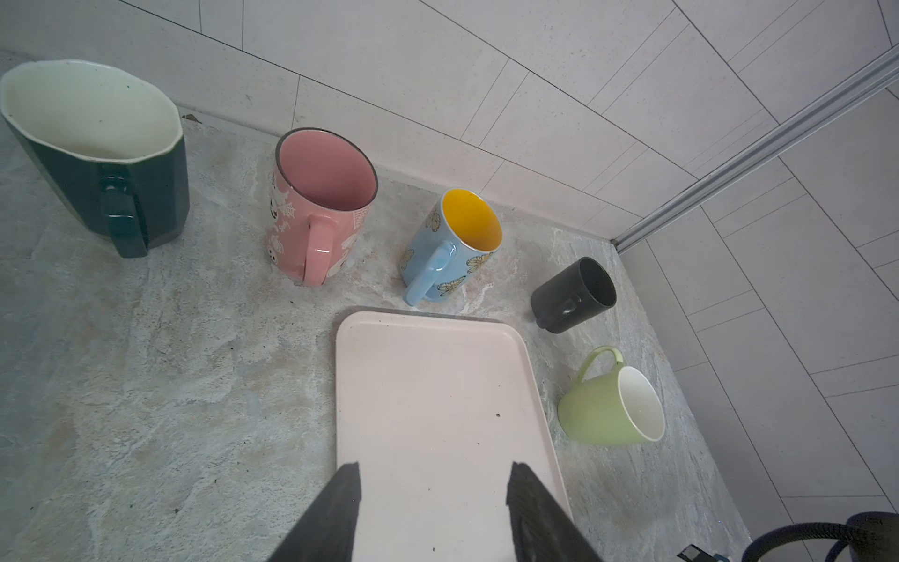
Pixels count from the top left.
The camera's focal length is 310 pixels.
Would shifting the gripper slightly leftward, as seen by the camera, bring it nearer to the black cup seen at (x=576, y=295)?
No.
If the items were listed from top to bottom as they appear in the image, would the black cup come before the light green mug?
Yes.
To move the light green mug farther from the frame's centre, would a left or right pan of the camera help?
Left.
Measuring in pixels up from the bottom edge of the photo, is the black cup at a lesser height than the light green mug?
No.
Should a person facing the camera turn left to look at the light green mug?
Yes.
